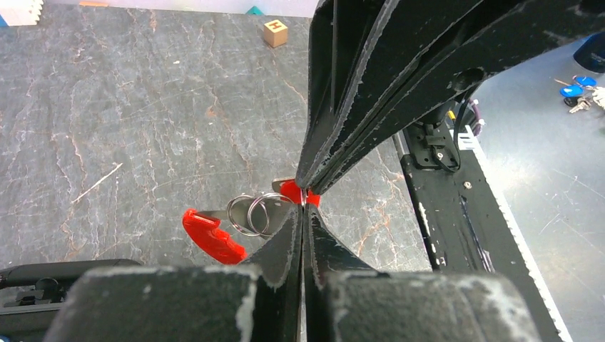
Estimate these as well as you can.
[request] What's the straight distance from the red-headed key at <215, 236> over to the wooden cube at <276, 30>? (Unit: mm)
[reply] 441
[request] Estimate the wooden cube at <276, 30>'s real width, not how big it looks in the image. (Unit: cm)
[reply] 4.0
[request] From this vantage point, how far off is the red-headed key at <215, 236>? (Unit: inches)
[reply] 7.3
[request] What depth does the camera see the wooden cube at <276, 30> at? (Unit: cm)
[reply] 52.5
